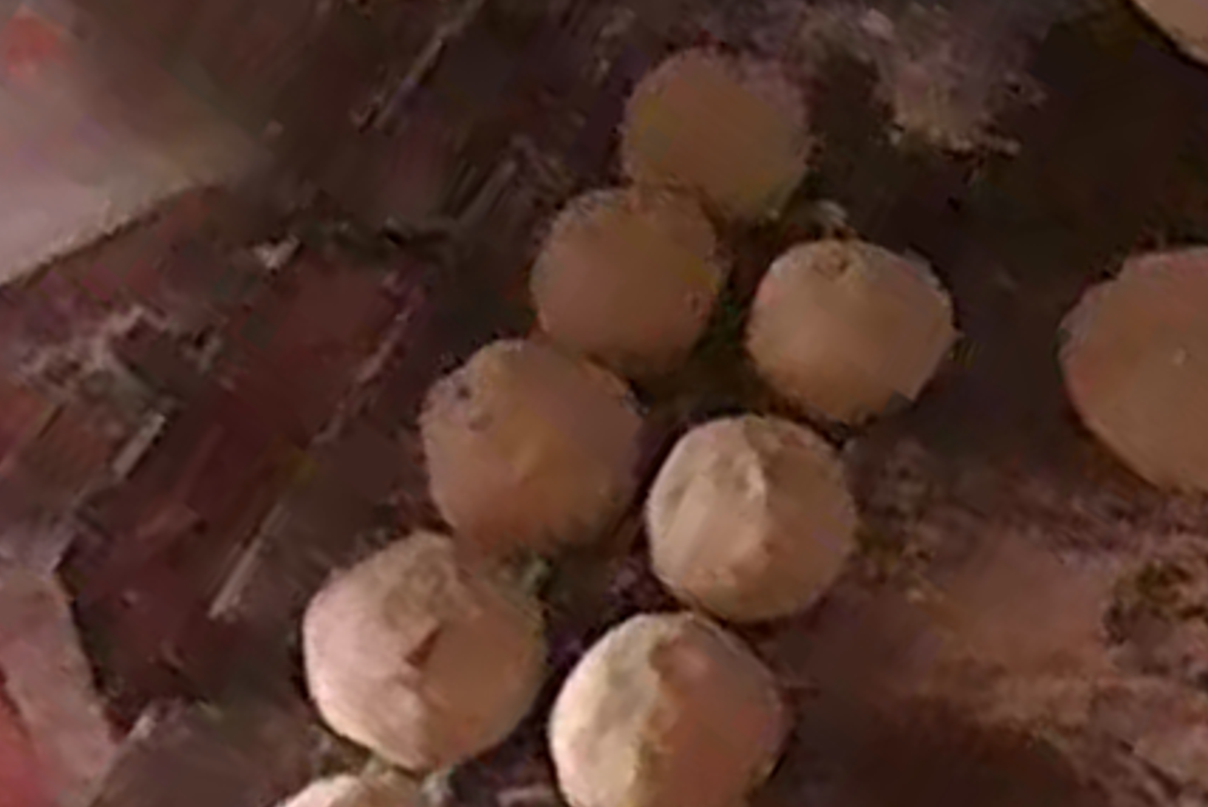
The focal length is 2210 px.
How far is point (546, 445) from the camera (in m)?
0.518
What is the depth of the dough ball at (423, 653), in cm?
51.1
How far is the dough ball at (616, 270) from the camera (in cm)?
59.0
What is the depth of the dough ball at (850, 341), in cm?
55.4
